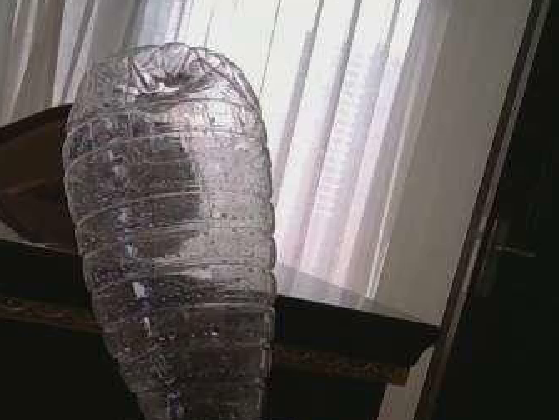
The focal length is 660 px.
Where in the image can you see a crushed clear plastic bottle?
(172, 250)

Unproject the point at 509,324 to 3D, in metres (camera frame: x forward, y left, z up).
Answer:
(1.987, -0.658, -0.336)

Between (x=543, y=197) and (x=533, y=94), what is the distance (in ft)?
0.931

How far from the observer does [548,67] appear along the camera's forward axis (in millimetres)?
1928

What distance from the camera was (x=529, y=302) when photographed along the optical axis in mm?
1979

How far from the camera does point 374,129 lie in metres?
2.465

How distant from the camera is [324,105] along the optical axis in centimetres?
238.4

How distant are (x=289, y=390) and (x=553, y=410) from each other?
187.6cm

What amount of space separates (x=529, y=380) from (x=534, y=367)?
0.141 ft

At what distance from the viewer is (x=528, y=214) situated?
1.960 m

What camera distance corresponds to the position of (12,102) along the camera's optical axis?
1905 millimetres

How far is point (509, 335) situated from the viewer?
198.9 cm

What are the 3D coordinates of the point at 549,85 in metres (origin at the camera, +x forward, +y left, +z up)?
(1.933, -0.712, 0.325)

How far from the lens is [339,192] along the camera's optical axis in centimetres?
244.0

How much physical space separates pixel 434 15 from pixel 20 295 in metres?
2.298
